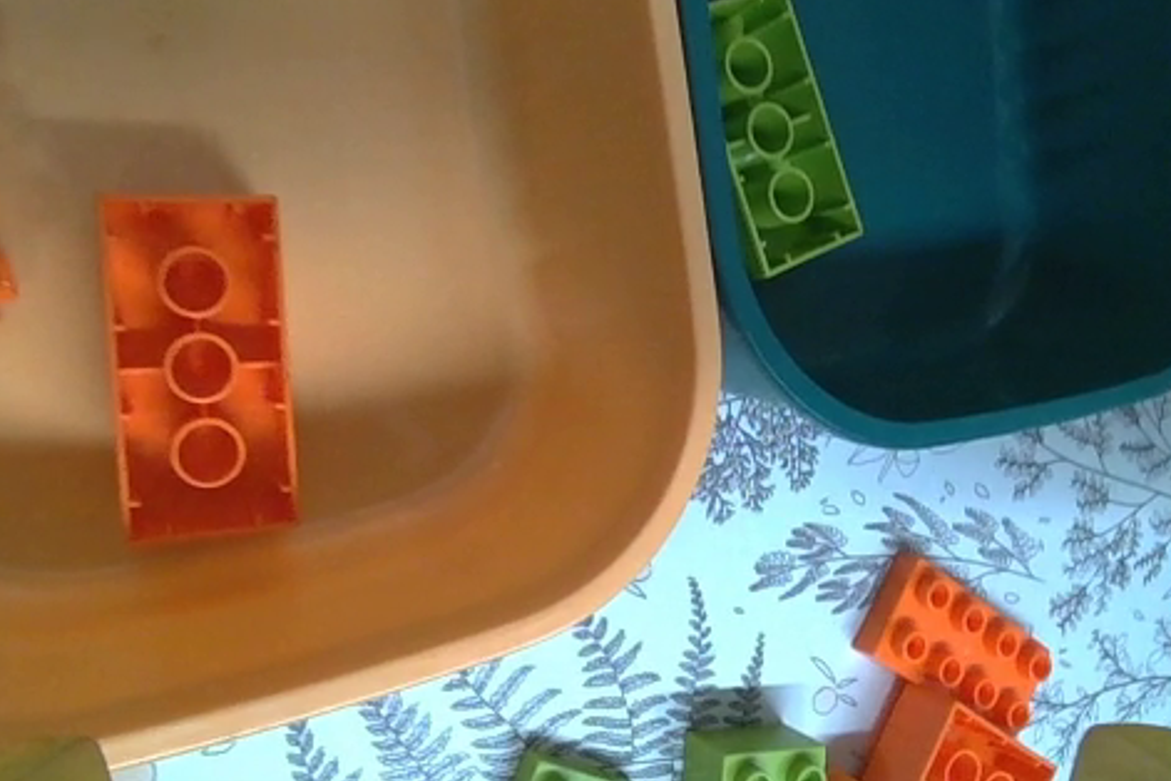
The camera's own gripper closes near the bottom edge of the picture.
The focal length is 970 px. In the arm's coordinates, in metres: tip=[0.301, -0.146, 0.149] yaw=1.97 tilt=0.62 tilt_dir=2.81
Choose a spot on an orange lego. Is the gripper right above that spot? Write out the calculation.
Orange lego: at (187, 262)
Spot straight below the gripper: (392, 624)
Error right in the picture ≈ -0.030 m
Error up in the picture ≈ 0.065 m
Picture right, in the arm's axes = (cos(yaw), sin(yaw)) = (cos(1.97), sin(1.97)) = (-0.389, 0.921)
Picture up, in the arm's axes = (-sin(yaw), cos(yaw)) = (-0.921, -0.389)
Move = error right * picture right + error up * picture up = -0.030 * (-0.389, 0.921) + 0.065 * (-0.921, -0.389) = (-0.048, -0.053) m
New position = tip + move = (0.301, -0.146) + (-0.048, -0.053) = (0.253, -0.199) m
Distance to move = sqrt((-0.048)^2 + (-0.053)^2) = 0.072 m
Lined up (within 0.02 m)? 0.072 >= 0.02, so no
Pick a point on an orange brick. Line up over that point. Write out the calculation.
Orange brick: at (928, 630)
Spot straight below the gripper: (392, 624)
Error right in the picture ≈ 0.166 m
Error up in the picture ≈ -0.028 m
Picture right, in the arm's axes = (cos(yaw), sin(yaw)) = (cos(1.97), sin(1.97)) = (-0.389, 0.921)
Picture up, in the arm's axes = (-sin(yaw), cos(yaw)) = (-0.921, -0.389)
Move = error right * picture right + error up * picture up = 0.166 * (-0.389, 0.921) + (-0.028) * (-0.921, -0.389) = (-0.039, 0.164) m
New position = tip + move = (0.301, -0.146) + (-0.039, 0.164) = (0.262, 0.018) m
Distance to move = sqrt((-0.039)^2 + 0.164^2) = 0.169 m
Lined up before the move (within 0.02 m)? 0.169 >= 0.02, so no
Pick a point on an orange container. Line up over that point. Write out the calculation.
Orange container: at (443, 75)
Spot straight below the gripper: (392, 624)
Error right in the picture ≈ 0.025 m
Error up in the picture ≈ 0.112 m
Picture right, in the arm's axes = (cos(yaw), sin(yaw)) = (cos(1.97), sin(1.97)) = (-0.389, 0.921)
Picture up, in the arm's axes = (-sin(yaw), cos(yaw)) = (-0.921, -0.389)
Move = error right * picture right + error up * picture up = 0.025 * (-0.389, 0.921) + 0.112 * (-0.921, -0.389) = (-0.113, -0.021) m
New position = tip + move = (0.301, -0.146) + (-0.113, -0.021) = (0.188, -0.167) m
Distance to move = sqrt((-0.113)^2 + (-0.021)^2) = 0.115 m
Lined up before the move (within 0.02 m)? 0.115 >= 0.02, so no
